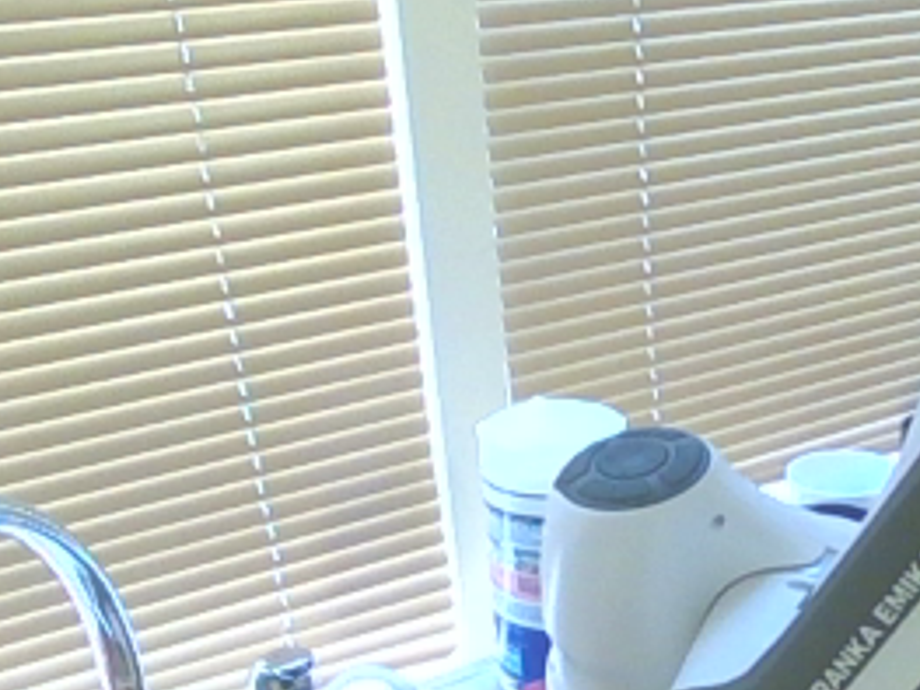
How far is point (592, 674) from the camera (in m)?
0.646
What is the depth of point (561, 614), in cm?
63.7
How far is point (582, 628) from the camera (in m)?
0.630
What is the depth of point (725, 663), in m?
0.566
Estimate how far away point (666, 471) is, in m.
0.613
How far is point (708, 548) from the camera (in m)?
0.609
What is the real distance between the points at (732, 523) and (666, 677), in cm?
8.6
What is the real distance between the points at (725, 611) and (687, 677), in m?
0.041
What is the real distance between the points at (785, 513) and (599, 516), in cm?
8.7
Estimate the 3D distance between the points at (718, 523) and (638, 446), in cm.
5.7
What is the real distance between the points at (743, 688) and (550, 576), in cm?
13.5
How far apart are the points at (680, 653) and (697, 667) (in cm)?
5.7
